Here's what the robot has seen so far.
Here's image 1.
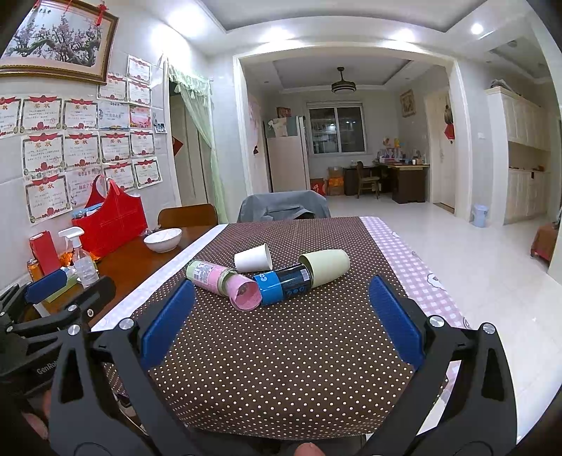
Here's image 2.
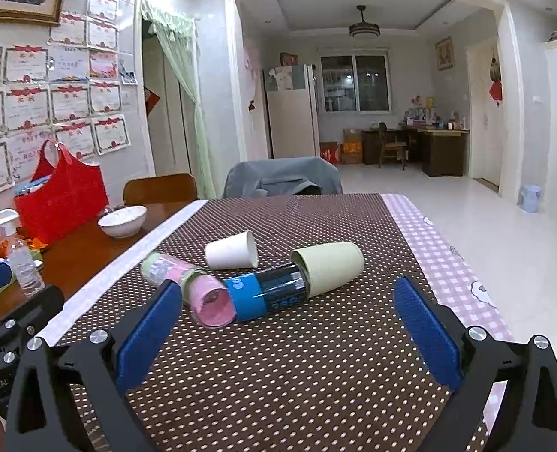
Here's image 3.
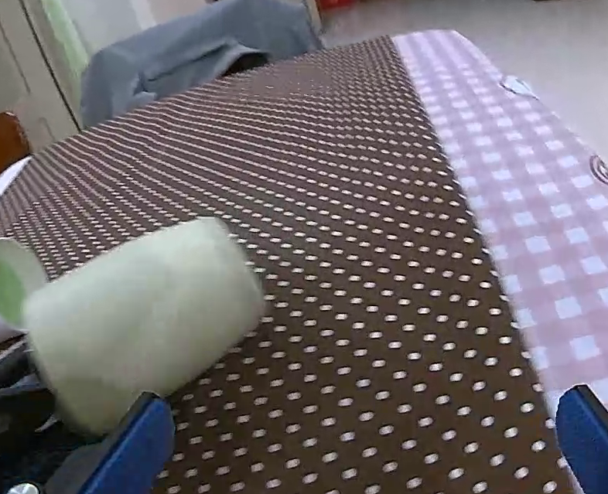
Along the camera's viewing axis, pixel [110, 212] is 41.7 cm out.
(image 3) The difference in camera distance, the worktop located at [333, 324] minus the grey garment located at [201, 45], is -60.3 cm.
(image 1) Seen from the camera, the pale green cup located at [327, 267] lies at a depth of 43.9 cm.
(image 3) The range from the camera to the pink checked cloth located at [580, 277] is 20.4 cm.
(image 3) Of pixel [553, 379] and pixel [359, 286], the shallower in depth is pixel [553, 379].
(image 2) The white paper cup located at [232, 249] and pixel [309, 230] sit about 22.3 cm from each other.
